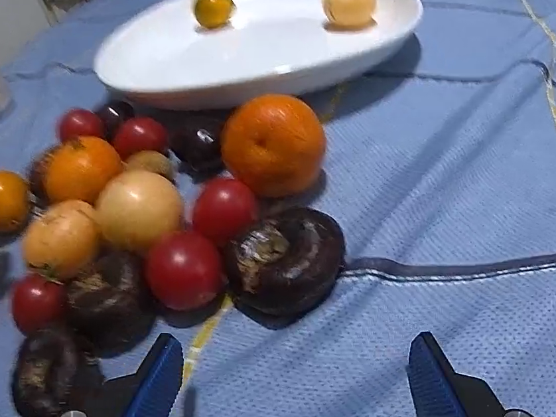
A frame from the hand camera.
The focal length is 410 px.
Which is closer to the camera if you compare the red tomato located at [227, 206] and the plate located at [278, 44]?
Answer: the red tomato
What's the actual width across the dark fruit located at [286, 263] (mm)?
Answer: 46 millimetres
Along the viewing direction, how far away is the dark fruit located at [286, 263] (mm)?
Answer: 146 millimetres
